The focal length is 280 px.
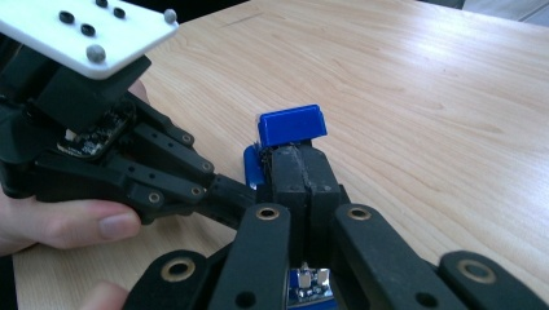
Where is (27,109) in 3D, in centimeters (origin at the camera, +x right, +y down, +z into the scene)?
(-10.0, -1.9, 11.4)

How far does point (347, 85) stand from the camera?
1.003 feet

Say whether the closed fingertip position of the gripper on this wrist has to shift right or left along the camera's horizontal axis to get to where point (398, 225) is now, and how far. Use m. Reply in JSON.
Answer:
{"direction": "right", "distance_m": 0.073}

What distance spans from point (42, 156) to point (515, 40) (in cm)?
47.8

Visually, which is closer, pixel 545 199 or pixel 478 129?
pixel 545 199

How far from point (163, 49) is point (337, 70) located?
0.843ft

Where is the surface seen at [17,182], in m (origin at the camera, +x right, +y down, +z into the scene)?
(-0.105, 0.012, 0.115)

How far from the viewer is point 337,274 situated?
73 millimetres

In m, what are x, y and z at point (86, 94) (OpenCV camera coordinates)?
(-0.072, -0.023, 0.107)

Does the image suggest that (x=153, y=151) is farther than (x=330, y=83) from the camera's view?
No

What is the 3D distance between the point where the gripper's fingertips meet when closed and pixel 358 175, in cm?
12.0

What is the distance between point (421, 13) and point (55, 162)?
496mm

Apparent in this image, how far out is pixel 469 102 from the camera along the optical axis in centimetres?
26.8

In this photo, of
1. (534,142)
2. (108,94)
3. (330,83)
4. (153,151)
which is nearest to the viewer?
(108,94)

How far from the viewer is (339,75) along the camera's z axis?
1.053 feet

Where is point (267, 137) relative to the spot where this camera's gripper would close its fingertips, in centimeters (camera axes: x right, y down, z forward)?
(-1.2, -1.4, 0.9)

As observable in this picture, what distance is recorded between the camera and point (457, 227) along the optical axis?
0.590ft

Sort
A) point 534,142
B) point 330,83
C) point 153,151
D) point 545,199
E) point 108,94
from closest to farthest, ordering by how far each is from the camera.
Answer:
1. point 108,94
2. point 153,151
3. point 545,199
4. point 534,142
5. point 330,83

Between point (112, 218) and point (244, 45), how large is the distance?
1.076ft

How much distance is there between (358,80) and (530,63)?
18.8 centimetres

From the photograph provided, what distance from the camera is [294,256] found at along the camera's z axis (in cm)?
8.0

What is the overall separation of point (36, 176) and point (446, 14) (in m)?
0.516

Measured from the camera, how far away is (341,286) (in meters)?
0.071

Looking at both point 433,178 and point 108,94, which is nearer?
point 108,94

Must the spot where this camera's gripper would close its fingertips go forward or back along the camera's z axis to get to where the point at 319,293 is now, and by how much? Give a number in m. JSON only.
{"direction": "forward", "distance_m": 0.024}

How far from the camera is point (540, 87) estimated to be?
276 mm

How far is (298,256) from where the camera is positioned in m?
0.080
